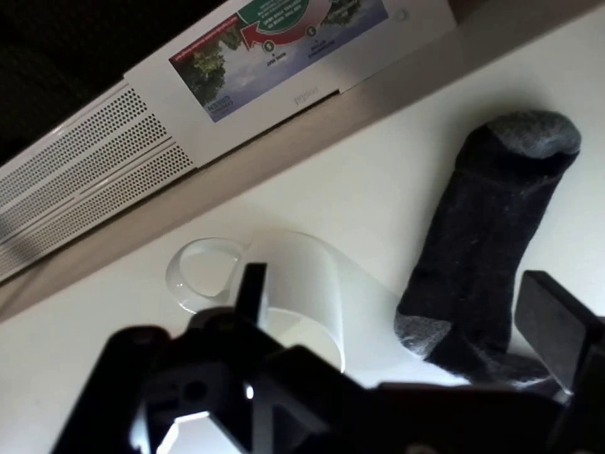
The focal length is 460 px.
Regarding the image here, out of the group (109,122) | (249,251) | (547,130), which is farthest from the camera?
(109,122)

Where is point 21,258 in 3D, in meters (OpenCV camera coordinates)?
(-0.367, 0.041, 0.613)

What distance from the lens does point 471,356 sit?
1.271ft

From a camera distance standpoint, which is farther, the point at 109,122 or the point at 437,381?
the point at 109,122

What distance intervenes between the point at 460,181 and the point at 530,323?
16.2 centimetres

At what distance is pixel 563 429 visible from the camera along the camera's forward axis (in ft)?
0.240

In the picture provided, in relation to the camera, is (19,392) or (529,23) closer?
(529,23)

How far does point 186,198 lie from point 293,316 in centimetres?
22.2

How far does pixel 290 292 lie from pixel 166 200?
0.900 feet

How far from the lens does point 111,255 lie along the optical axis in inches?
15.90

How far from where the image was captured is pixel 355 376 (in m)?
0.432

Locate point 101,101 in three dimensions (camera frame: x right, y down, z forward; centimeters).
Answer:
(-20.8, -13.1, 48.6)

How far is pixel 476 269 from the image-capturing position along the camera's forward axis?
336 mm

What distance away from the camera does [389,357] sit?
0.414 metres

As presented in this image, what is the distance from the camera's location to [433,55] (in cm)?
37.1

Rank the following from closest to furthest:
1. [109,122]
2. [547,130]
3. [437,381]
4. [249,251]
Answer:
[547,130], [249,251], [437,381], [109,122]

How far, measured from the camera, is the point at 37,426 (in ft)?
1.715

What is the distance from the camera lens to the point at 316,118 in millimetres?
418

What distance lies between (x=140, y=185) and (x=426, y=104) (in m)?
0.364

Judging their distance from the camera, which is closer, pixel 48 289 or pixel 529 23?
pixel 529 23

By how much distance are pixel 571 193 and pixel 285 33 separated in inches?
11.08

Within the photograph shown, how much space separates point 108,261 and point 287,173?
0.596ft

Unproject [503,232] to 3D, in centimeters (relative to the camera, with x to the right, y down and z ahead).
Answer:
(13.9, 0.4, 31.7)
